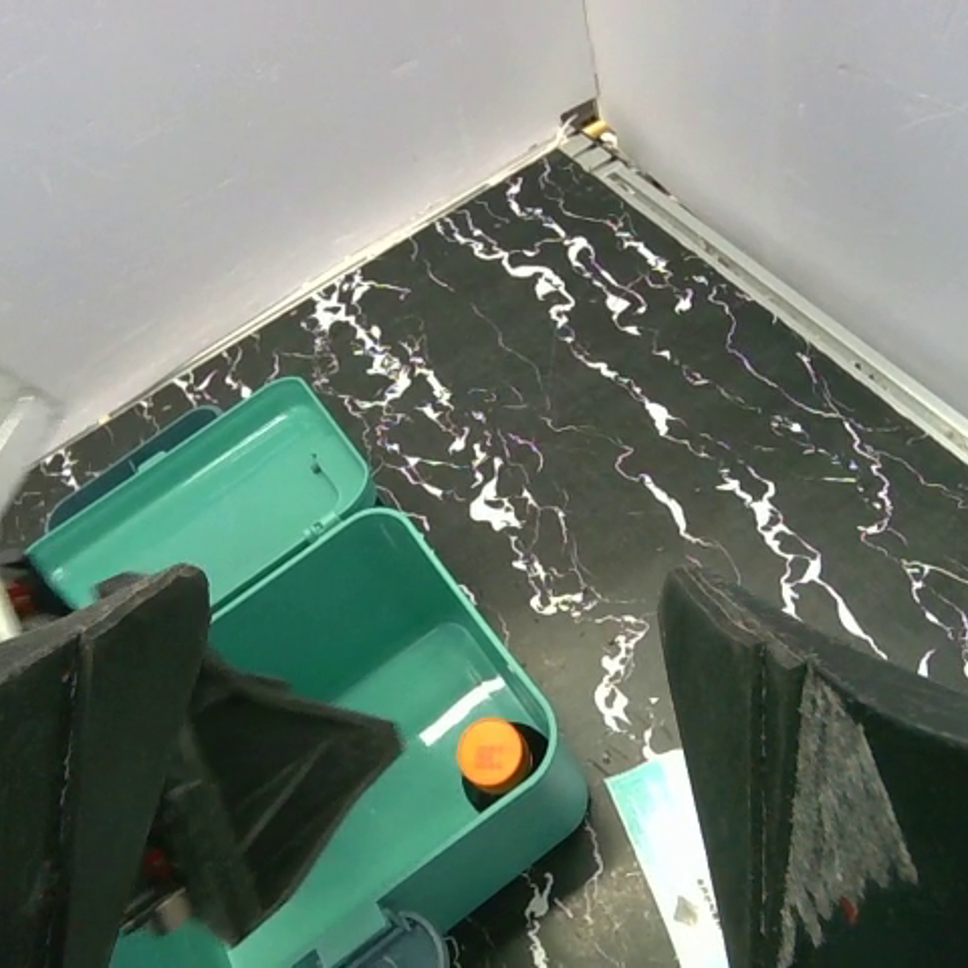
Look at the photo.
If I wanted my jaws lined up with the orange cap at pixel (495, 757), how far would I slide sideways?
right by 1.7 centimeters
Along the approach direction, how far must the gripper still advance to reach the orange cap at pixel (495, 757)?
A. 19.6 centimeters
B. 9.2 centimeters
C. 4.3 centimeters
C
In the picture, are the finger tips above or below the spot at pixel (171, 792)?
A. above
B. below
A
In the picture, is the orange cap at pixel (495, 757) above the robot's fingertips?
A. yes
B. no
B
